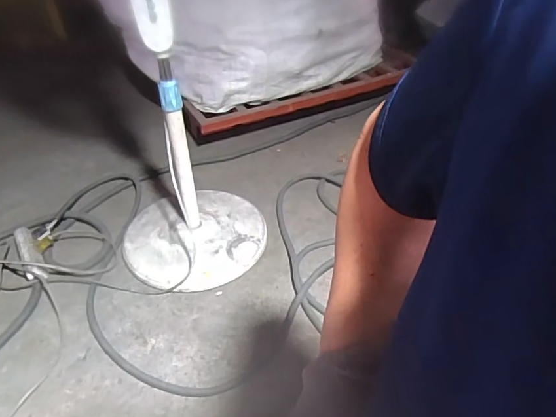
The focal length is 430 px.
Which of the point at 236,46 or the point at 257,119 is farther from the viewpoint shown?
the point at 257,119

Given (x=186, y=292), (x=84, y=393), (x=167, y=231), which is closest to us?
(x=84, y=393)

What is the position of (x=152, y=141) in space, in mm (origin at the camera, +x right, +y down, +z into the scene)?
(-443, -239, 1504)

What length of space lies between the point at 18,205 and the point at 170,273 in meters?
0.550

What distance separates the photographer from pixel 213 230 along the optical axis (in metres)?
1.105

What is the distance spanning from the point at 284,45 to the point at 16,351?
1040mm

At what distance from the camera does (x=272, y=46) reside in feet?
4.139

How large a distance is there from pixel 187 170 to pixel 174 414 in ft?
1.691

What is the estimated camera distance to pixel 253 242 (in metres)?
1.088

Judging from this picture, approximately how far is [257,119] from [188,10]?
38.2cm

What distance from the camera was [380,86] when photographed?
145.7cm

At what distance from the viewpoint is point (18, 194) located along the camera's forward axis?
1243mm

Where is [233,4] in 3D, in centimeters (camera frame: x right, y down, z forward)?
(-12.3, -55.9, 117.6)

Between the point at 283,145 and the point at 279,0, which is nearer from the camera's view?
the point at 279,0

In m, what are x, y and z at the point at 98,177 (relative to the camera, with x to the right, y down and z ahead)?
(-0.558, -0.098, 1.316)

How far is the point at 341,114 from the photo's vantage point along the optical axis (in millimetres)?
1495

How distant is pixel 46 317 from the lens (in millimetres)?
940

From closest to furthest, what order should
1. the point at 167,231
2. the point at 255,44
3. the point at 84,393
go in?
the point at 84,393
the point at 167,231
the point at 255,44

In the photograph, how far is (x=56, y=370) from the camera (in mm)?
846

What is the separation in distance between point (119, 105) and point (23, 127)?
34.2 cm

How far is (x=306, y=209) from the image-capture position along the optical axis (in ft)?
3.967

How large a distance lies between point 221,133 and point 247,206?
1.171ft

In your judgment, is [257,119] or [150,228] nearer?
[150,228]
